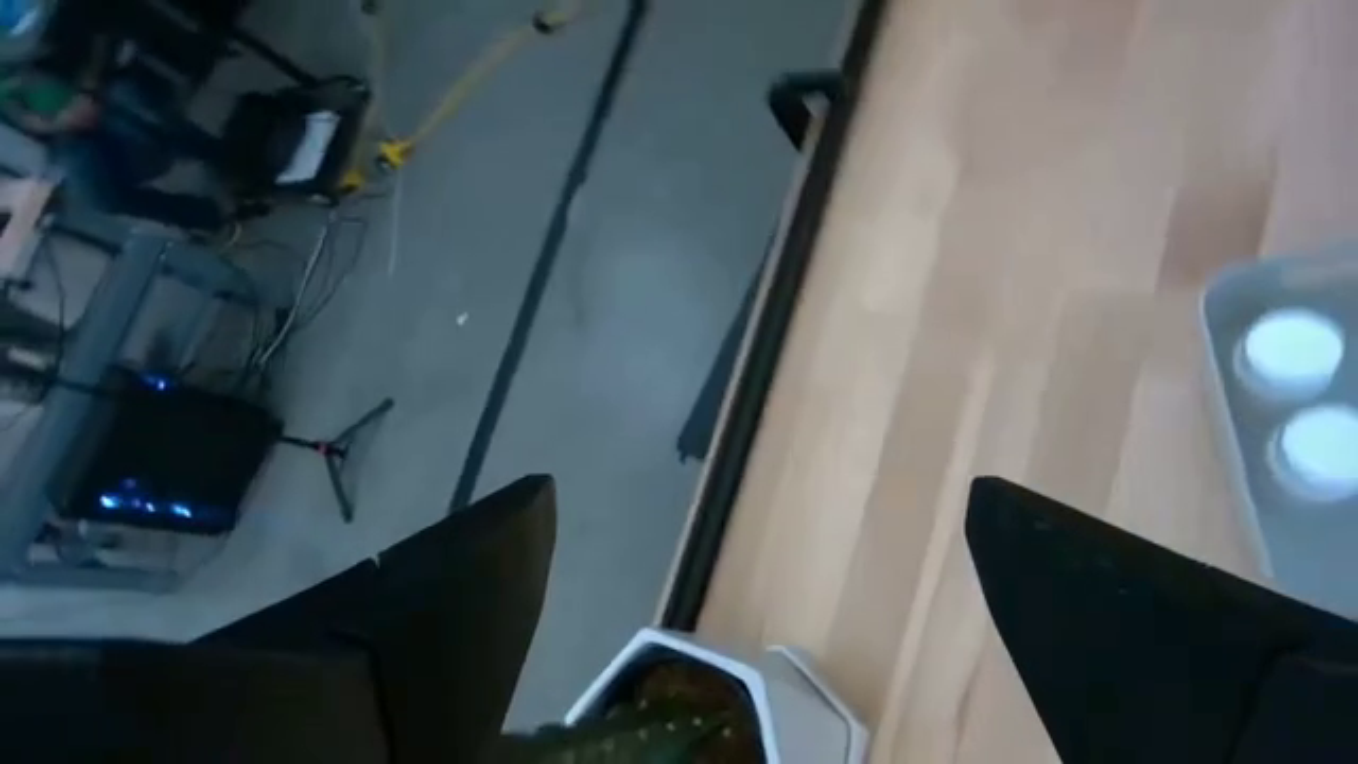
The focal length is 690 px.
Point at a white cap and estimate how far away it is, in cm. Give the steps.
Pixel: (1318, 442)
Edge pixels: (1316, 408), (1316, 499)
Apparent size = 499 - 408 = 91 px
Actual size ~ 4.2 cm
Depth = focal length * actual size / apparent size = 690 * 4.2 / 91 = 31.8 cm
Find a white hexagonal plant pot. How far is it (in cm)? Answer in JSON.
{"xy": [813, 733], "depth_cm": 37.5}
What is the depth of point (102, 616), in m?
2.574
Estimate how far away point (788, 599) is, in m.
0.491
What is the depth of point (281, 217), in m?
2.939
